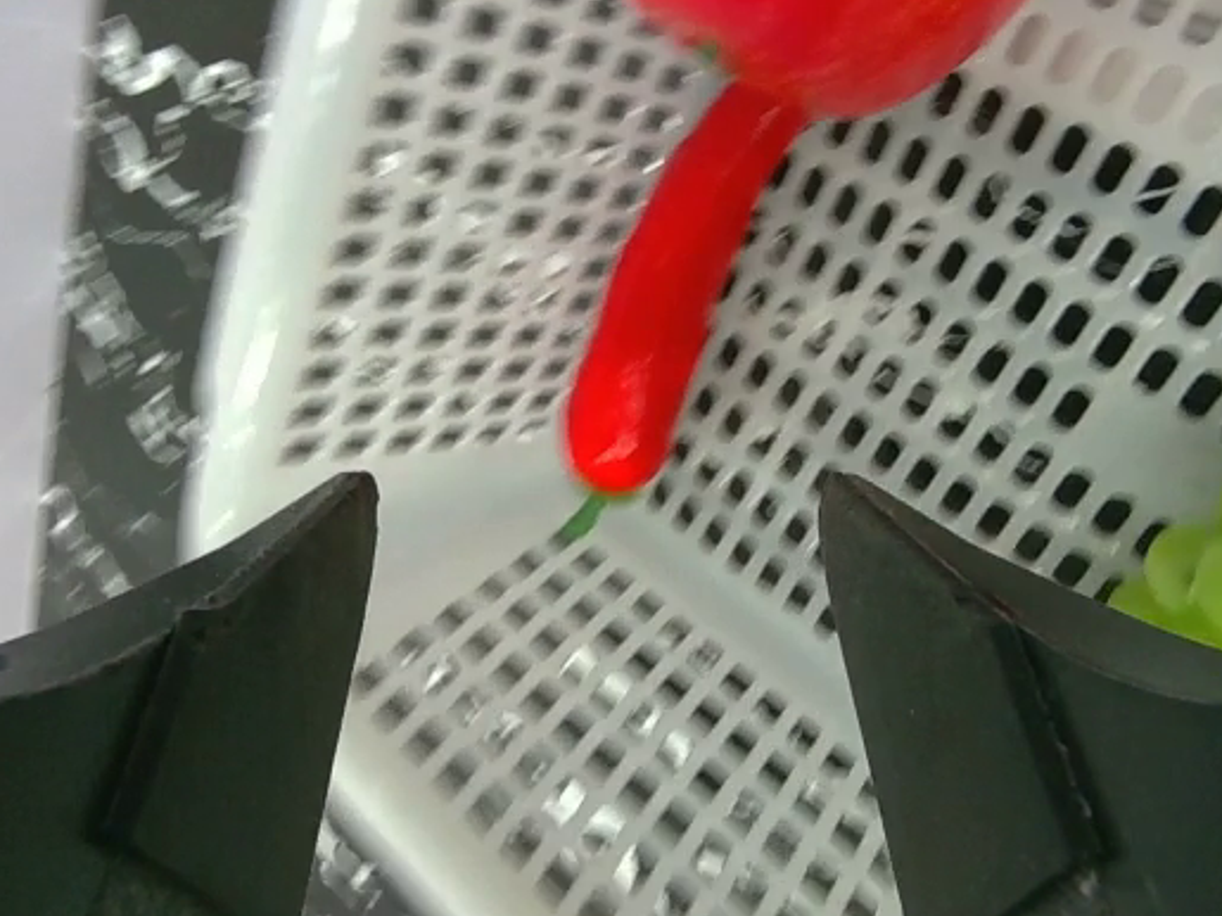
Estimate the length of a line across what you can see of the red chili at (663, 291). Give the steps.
Real size ≈ 2.6 cm
Edge pixels: (612, 271), (711, 311)
Size in the image = sqrt((711 - 612)^2 + (311 - 271)^2) = 107 px
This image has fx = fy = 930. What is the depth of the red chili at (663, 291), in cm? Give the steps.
Depth = focal length * real size / size in the image = 930 * 2.6 / 107 = 22.6 cm
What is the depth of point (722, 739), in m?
0.24
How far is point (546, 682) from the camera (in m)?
0.24
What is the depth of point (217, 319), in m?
0.38
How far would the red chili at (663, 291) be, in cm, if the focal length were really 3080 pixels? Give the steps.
Depth = focal length * real size / size in the image = 3080 * 2.6 / 107 = 74.8 cm
